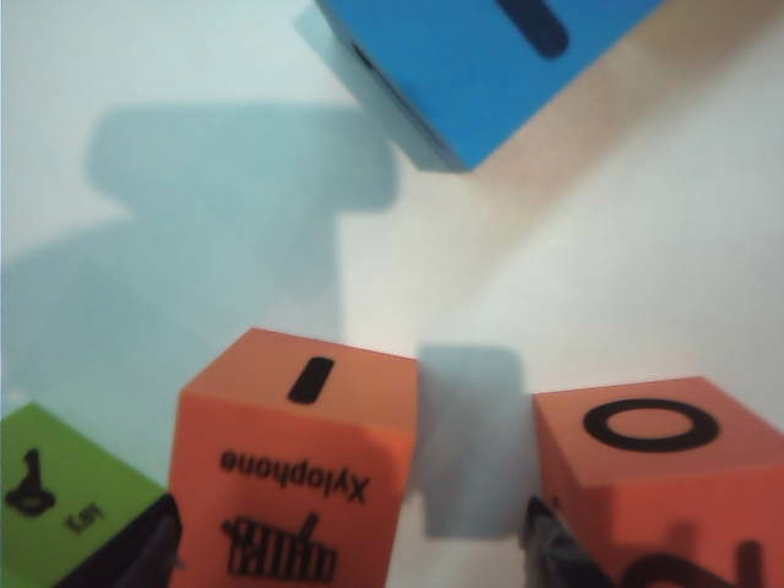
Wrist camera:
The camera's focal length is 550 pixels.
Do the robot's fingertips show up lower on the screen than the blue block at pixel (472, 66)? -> Yes.
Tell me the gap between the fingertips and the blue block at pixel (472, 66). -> The gap is 8.4cm.
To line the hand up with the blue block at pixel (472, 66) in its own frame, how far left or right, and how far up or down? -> Shift 2.2cm right and 6.6cm up.
